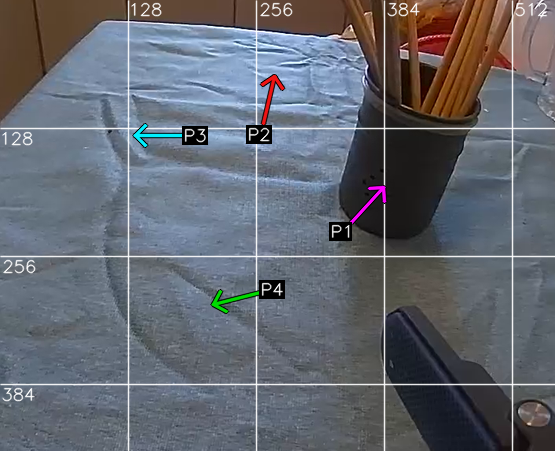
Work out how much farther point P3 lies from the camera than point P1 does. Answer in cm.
Estimated 7.8 centimeters.
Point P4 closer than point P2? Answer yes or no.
yes
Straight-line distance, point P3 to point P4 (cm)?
That's roughly 18.9 centimeters.
